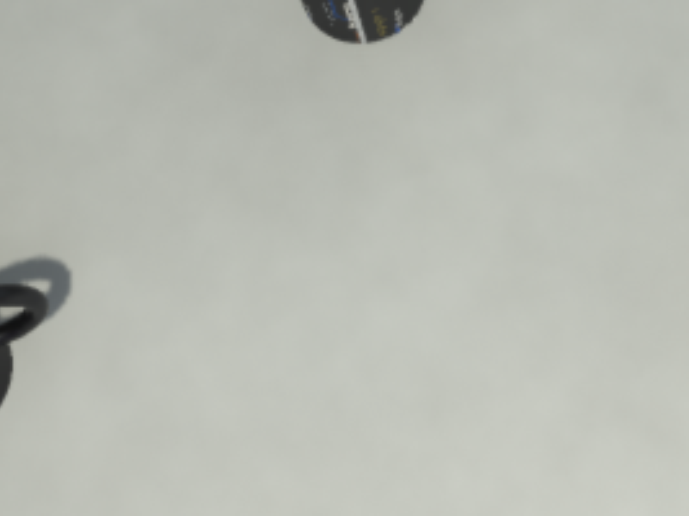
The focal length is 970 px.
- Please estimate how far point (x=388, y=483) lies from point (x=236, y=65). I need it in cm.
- 22.9 centimetres
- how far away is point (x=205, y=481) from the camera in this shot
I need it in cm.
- 45.4 centimetres
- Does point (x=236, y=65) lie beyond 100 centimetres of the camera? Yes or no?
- No
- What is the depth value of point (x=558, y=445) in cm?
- 43.0 centimetres
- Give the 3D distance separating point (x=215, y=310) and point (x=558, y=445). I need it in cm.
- 17.4 centimetres
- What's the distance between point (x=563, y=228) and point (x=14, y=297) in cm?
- 24.8 centimetres
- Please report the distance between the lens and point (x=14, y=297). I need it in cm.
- 43.4 centimetres
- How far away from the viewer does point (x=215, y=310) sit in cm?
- 47.7 centimetres
